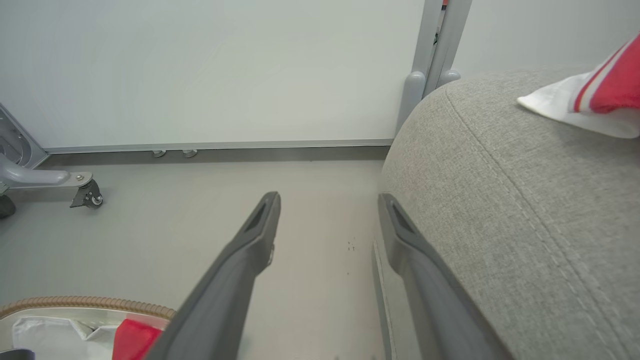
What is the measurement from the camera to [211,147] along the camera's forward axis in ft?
2.023

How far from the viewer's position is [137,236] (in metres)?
0.509

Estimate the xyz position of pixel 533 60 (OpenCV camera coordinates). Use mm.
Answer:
(415, -231, 459)

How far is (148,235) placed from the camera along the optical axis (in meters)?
0.508

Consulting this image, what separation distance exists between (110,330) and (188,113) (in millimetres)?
425

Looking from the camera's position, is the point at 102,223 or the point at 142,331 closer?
the point at 142,331

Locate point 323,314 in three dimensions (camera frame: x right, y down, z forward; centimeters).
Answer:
(0.6, 21.5, 38.8)

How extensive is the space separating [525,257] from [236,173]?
608mm

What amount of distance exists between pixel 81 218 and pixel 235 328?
0.722 metres

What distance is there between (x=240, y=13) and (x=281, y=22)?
7.1 cm

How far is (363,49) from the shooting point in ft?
1.486

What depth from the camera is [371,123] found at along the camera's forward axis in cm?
56.4

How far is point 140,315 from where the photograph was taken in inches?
10.55

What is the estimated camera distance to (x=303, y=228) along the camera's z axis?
506 mm

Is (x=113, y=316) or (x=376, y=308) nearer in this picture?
(x=113, y=316)

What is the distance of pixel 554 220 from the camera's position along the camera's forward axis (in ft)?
0.383

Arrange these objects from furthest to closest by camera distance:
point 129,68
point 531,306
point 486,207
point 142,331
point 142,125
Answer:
point 142,125
point 129,68
point 142,331
point 486,207
point 531,306

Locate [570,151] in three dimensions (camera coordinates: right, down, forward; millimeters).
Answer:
(141, -15, 132)

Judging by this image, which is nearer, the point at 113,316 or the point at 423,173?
the point at 423,173

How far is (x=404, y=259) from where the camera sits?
8.0 cm

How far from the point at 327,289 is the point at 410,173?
0.927ft

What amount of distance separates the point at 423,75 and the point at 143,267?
2.148 feet

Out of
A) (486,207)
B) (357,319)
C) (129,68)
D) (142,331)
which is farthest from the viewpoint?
(129,68)
